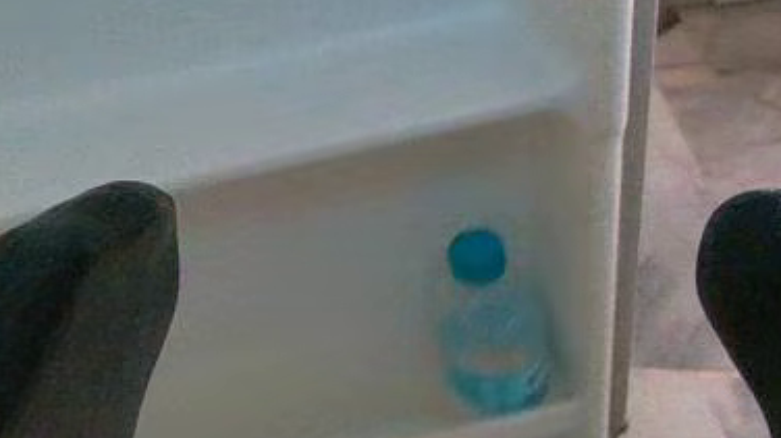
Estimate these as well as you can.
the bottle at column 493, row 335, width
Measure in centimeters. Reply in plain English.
To fit around the bottle at column 493, row 335, the fingers should spread 5.7 centimeters.

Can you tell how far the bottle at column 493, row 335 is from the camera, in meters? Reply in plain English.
Measured from the camera, the bottle at column 493, row 335 is 0.469 meters away.

